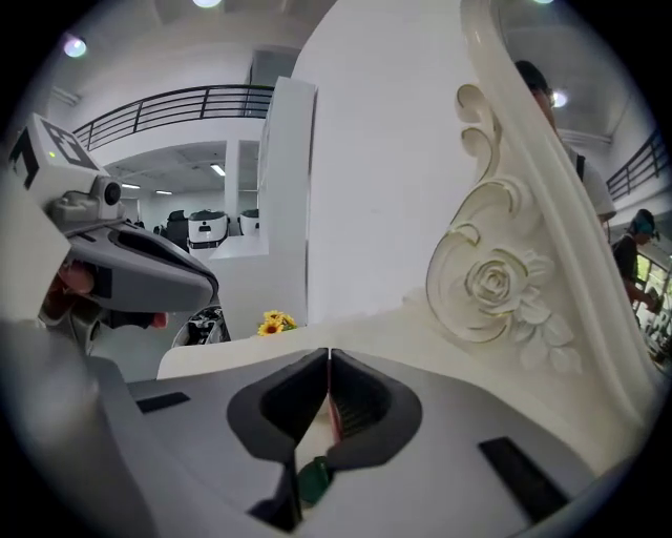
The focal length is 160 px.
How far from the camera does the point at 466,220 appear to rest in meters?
0.143

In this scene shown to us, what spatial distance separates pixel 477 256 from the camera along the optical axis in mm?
135

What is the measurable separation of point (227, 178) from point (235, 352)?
115.02 inches

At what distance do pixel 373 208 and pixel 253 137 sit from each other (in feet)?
9.625

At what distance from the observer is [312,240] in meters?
0.929

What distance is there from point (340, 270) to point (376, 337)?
450 mm

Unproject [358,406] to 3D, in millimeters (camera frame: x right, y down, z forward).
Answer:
(15, 78, 75)

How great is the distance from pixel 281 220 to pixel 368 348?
905 millimetres

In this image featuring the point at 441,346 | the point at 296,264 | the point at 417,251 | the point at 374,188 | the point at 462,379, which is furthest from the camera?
the point at 296,264

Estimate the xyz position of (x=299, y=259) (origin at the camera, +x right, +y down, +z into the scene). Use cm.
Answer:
(-21.4, -8.7, 102.6)

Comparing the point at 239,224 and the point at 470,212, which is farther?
the point at 239,224

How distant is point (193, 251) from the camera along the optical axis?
174.1 cm

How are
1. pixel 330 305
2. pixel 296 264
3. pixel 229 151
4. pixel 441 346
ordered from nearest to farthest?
pixel 441 346
pixel 330 305
pixel 296 264
pixel 229 151

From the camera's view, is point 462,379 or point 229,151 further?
point 229,151

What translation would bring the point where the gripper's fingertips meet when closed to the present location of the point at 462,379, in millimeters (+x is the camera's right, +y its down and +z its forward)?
(148, 64, 17)

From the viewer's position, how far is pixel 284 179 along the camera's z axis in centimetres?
82.6

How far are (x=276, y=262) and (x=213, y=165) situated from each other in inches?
144.44

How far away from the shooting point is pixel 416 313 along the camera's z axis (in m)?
0.216

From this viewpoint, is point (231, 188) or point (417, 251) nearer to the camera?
point (417, 251)

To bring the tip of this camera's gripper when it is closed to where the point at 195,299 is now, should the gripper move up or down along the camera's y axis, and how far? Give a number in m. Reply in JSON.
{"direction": "up", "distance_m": 0.034}

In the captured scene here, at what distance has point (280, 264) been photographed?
98.8 centimetres

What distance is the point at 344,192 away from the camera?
54.5cm

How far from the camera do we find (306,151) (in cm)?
80.9

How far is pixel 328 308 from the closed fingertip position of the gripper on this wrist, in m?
0.692

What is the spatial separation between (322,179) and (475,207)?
0.728 metres

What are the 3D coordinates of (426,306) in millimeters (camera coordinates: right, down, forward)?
(131, 47, 198)

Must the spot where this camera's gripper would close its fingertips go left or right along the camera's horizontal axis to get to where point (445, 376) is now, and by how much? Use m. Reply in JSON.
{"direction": "right", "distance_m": 0.125}
